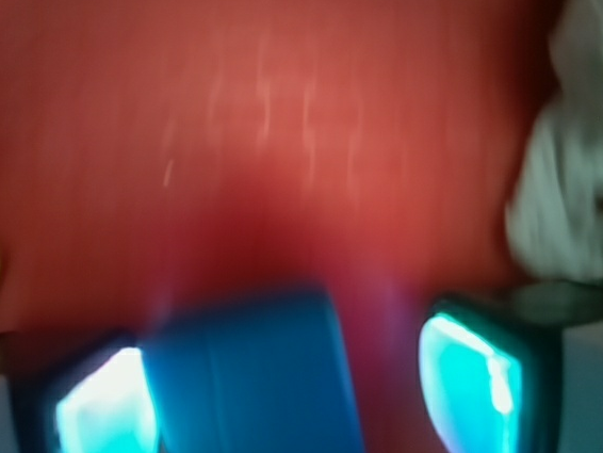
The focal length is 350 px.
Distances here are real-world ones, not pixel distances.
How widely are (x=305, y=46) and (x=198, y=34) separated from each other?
1.9cm

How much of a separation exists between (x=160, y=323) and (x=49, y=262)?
2.3cm

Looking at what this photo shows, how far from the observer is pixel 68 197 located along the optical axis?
6.0 cm

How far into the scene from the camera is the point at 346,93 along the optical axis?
6.3 centimetres

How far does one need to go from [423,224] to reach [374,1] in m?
0.04

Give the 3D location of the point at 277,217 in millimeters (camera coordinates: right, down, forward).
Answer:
(-4, -2, 63)

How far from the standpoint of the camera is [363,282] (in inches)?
2.54

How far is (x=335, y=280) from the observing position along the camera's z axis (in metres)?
0.06

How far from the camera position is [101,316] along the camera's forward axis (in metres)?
0.06

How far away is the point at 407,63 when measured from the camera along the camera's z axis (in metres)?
0.06

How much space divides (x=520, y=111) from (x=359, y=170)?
0.109ft

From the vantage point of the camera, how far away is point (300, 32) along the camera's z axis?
0.06m

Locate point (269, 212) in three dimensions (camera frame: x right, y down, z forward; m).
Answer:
(-0.006, -0.002, 0.063)

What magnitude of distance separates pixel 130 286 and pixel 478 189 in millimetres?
66

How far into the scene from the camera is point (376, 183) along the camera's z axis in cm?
6.4

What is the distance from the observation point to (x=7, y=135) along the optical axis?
2.28 inches

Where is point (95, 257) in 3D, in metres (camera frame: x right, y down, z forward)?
(-0.037, 0.006, 0.060)

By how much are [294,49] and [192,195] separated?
0.03 m
